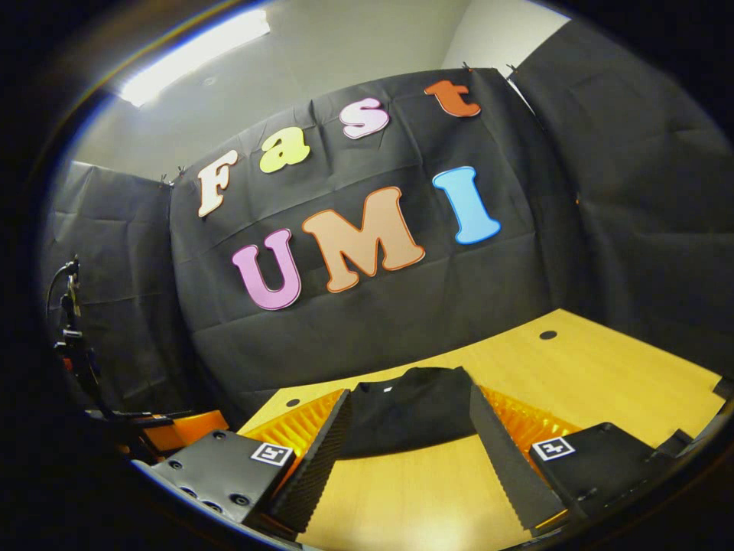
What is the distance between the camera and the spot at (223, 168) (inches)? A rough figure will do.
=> 38 inches
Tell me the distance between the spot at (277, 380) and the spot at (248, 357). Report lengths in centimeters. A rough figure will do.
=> 17 centimeters
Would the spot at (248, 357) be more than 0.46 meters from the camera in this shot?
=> Yes
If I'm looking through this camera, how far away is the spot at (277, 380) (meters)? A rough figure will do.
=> 0.91 meters
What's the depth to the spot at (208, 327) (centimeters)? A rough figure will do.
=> 96 centimeters
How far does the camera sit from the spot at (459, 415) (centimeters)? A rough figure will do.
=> 40 centimeters
